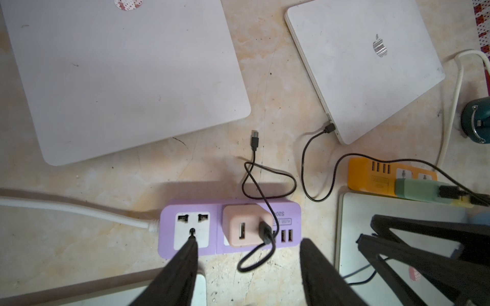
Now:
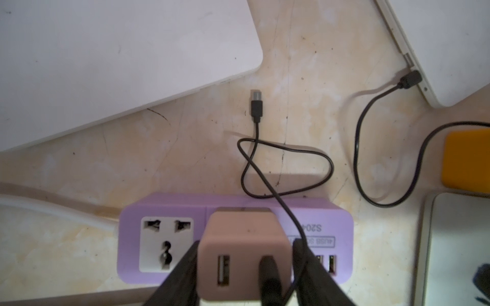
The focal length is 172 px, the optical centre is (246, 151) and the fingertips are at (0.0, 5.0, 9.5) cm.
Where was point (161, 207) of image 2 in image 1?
[188, 206]
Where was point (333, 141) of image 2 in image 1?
[290, 162]
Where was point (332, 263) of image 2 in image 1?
[290, 234]
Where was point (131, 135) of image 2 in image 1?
[159, 155]
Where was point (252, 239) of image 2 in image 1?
[255, 214]
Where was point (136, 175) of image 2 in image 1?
[161, 184]
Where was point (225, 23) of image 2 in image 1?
[229, 88]
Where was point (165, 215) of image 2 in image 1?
[192, 210]
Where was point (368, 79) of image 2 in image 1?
[308, 126]
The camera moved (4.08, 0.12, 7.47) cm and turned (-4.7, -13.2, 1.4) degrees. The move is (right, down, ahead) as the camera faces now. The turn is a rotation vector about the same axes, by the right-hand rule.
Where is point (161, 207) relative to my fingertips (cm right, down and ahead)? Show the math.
In image 1: (188, 206)
Lens distortion: small
Without the rotation = (188, 206) rotated by (4.7, 13.2, -1.4) degrees = (232, 189)
Parallax in x = 232 - 161 = 71 px
Pixels from centre = 232 - 246 = -14 px
Depth = (focal length * move right - pixels from centre * move ahead) / parallax = (172 * 4.08 - (-14) * 7.47) / 71 = (701.76 - (-104.58)) / 71 = 806.34 / 71 = 11.4 cm
Right of the camera: about -5.7 cm
Down from the camera: about 3.5 cm
Offset = (right, down, depth) - fingertips = (-5.7, 3.5, 11.4) - (0.0, 5.0, 9.5) = (-5.7, -1.5, 1.9) cm
Would the fingertips close on that exact spot? no
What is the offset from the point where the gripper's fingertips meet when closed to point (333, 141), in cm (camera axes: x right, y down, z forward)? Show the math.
In image 1: (290, 162)
Lens distortion: small
Without the rotation = (290, 162) rotated by (4.7, 13.2, -1.4) degrees = (336, 146)
Parallax in y = 146 - 141 = 5 px, too small to triangulate
Estimated depth: about 14.9 cm
Right of the camera = (x - centre x) * depth / focal length = (333 - 246) * 14.9 / 172 = 7.5 cm
Down from the camera = (y - centre y) * depth / focal length = (141 - 151) * 14.9 / 172 = -0.9 cm
Offset = (right, down, depth) - fingertips = (7.5, -0.9, 14.9) - (0.0, 5.0, 9.5) = (7.5, -5.9, 5.4) cm
Would the fingertips close on that exact spot? no
